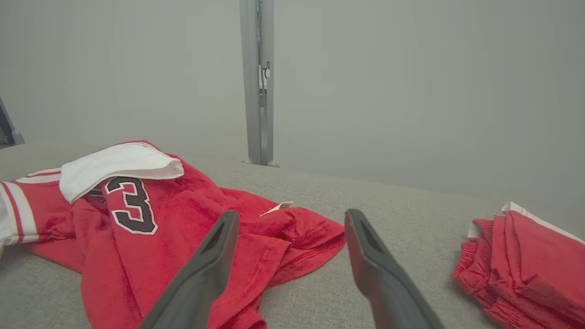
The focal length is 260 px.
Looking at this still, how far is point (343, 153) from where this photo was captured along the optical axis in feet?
2.245

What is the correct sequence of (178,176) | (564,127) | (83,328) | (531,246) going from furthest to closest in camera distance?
(564,127) → (178,176) → (531,246) → (83,328)

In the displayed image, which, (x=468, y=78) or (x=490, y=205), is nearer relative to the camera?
(x=490, y=205)

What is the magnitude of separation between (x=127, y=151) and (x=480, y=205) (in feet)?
1.465

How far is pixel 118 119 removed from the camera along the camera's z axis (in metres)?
0.814

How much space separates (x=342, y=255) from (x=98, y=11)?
0.862 m

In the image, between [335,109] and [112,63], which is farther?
[112,63]

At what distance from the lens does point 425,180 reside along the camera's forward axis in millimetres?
657

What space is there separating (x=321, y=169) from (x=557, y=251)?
0.533m

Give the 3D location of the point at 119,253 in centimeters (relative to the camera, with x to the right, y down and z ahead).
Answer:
(-13.8, 7.1, 19.8)

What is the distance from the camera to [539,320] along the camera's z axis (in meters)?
0.166

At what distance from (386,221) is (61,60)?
1.000 m

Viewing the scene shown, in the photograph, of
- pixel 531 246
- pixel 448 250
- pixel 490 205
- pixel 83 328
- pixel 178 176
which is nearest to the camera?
pixel 83 328

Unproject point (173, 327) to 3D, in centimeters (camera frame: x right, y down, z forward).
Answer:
(-2.8, 3.8, 5.6)

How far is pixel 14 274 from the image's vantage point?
0.657 ft

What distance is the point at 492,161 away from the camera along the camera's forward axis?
60.1cm

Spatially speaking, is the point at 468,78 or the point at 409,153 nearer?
the point at 468,78

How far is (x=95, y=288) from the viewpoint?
0.562ft

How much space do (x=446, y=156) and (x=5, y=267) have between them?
2.452ft

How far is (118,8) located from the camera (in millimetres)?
681

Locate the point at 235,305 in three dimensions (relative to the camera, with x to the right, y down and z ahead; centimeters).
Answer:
(-3.7, 9.1, 16.0)

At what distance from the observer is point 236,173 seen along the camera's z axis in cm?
40.3
